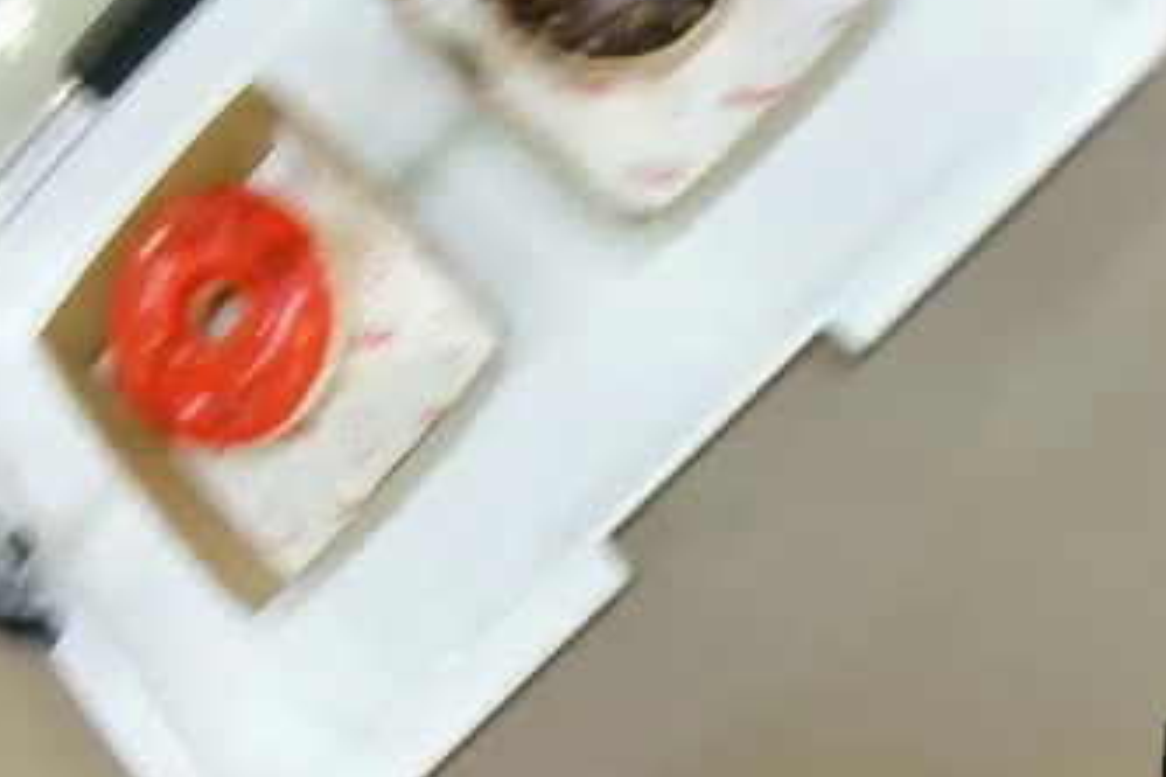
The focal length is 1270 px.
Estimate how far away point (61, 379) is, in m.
0.422
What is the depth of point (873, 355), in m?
0.415
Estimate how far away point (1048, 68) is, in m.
0.409
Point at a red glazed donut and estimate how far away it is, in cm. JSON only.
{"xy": [222, 306], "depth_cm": 41.5}
